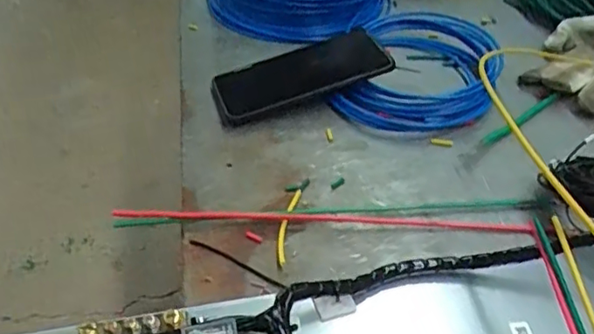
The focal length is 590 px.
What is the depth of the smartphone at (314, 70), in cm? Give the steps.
Opposite edges: (216, 108), (386, 51)
Real size parallel to the image plane: about 17.4 cm
Apparent size = sqrt((386 - 216)^2 + (108 - 51)^2) = 179 px
Distance = focal length * real size / apparent size = 590 * 17.4 / 179 = 57.4 cm
